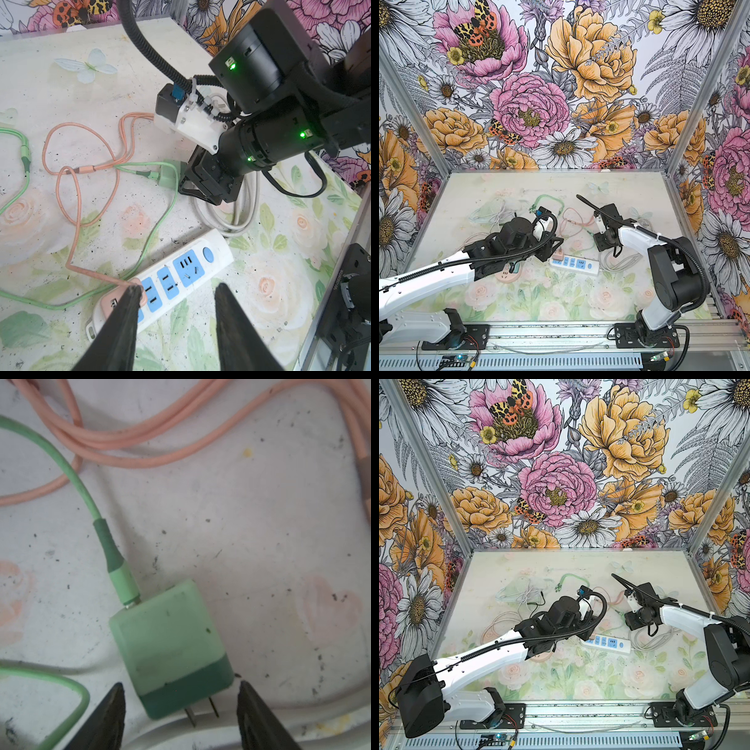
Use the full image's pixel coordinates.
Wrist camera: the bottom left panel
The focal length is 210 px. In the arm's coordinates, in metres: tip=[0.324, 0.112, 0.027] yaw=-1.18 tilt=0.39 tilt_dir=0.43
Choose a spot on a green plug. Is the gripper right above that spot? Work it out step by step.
Green plug: pixel (169, 645)
Spot straight below the gripper: (178, 694)
Error right in the picture ≈ -0.003 m
Error up in the picture ≈ 0.023 m
Picture right, in the arm's axes = (cos(yaw), sin(yaw)) = (cos(-1.18), sin(-1.18)) = (0.381, -0.925)
Picture up, in the arm's axes = (-sin(yaw), cos(yaw)) = (0.925, 0.381)
Move = error right * picture right + error up * picture up = -0.003 * (0.381, -0.925) + 0.023 * (0.925, 0.381) = (0.020, 0.012) m
Goal = tip + move = (0.324, 0.112) + (0.020, 0.012) = (0.344, 0.124) m
Distance to move = sqrt(0.020^2 + 0.012^2) = 0.023 m
Lined up (within 0.02 m)? 0.023 >= 0.02, so no
